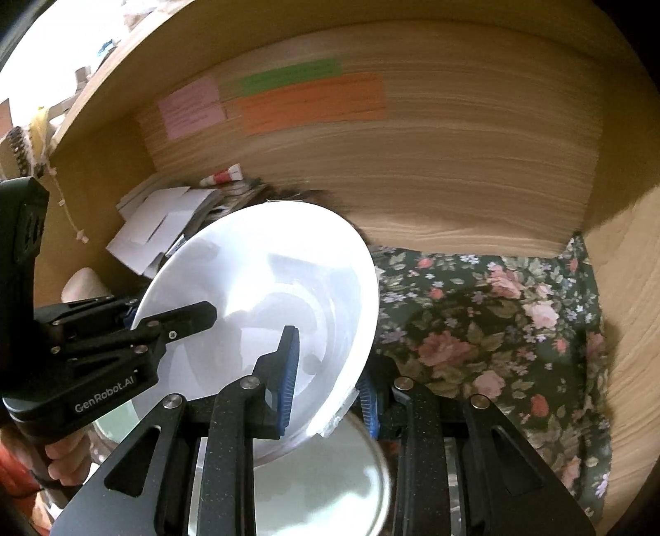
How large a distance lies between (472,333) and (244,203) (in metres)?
0.339

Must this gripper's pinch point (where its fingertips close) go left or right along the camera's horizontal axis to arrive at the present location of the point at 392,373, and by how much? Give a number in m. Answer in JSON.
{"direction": "right", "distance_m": 0.024}

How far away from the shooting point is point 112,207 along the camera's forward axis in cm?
34.2

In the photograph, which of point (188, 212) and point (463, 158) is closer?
point (463, 158)

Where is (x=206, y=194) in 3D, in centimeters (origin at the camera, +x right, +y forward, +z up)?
(-15.8, 30.9, 10.7)

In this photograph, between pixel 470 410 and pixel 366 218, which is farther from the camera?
pixel 366 218

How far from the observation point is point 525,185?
0.247 metres

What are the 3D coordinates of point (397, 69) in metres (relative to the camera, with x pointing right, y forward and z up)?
(0.085, 0.215, 0.235)

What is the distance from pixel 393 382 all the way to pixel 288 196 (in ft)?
1.097

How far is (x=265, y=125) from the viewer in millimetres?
316

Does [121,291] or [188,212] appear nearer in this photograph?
[188,212]

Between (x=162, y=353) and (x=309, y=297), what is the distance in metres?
0.090

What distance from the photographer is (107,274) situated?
34.1 centimetres

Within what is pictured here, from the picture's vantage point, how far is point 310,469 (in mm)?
177

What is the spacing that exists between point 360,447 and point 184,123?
1.680 feet

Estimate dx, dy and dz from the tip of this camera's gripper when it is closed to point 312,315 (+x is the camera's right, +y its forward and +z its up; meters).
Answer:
(-0.008, 0.019, 0.012)

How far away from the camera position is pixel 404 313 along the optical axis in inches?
11.68

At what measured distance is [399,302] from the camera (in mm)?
313

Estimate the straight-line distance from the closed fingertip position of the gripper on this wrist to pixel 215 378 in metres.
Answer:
0.078

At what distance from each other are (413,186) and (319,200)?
144mm

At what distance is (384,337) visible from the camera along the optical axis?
0.279 meters

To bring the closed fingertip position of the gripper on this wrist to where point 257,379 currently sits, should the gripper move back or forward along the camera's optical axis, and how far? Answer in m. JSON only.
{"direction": "back", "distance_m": 0.049}

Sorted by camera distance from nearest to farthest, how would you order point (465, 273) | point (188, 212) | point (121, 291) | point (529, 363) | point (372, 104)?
point (529, 363)
point (372, 104)
point (188, 212)
point (465, 273)
point (121, 291)

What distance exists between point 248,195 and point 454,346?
1.102 feet

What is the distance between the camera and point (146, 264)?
0.259m

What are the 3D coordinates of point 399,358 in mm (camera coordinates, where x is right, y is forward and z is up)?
(82, 256, -91)

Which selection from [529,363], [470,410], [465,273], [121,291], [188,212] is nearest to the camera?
[470,410]
